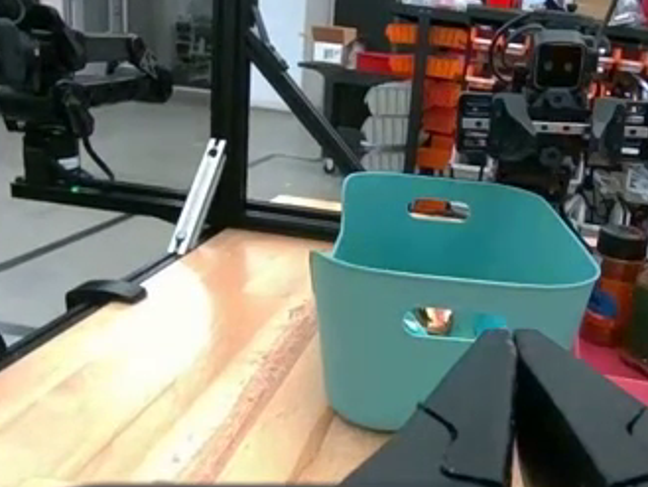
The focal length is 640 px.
pixel x=396, y=418 depth (from camera) (centimetres)	40.5
nearest pick (pixel x=453, y=446, pixel x=44, y=290)	pixel x=453, y=446
distance from camera to pixel x=199, y=314 (centimetres)	58.9
estimated depth of pixel x=296, y=267 (centimetres)	70.9
